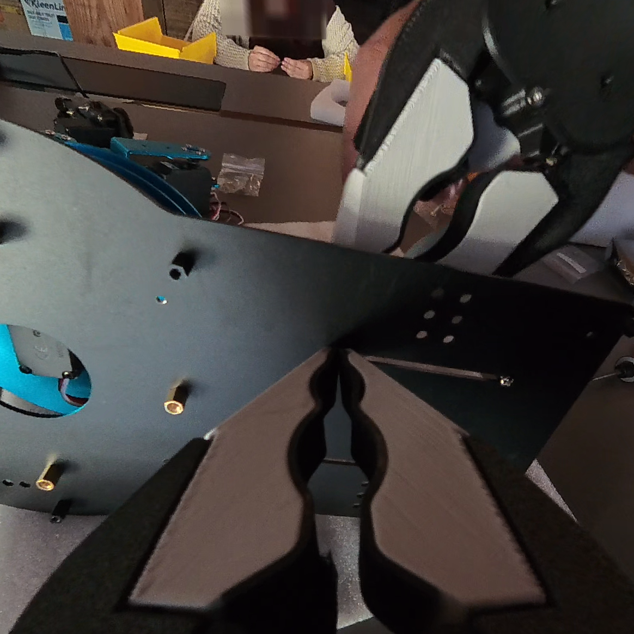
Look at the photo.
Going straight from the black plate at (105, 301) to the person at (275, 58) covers 1813mm.
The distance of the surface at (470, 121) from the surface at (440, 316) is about 65mm.
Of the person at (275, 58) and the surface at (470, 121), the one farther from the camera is the person at (275, 58).
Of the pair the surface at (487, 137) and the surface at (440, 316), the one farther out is the surface at (487, 137).
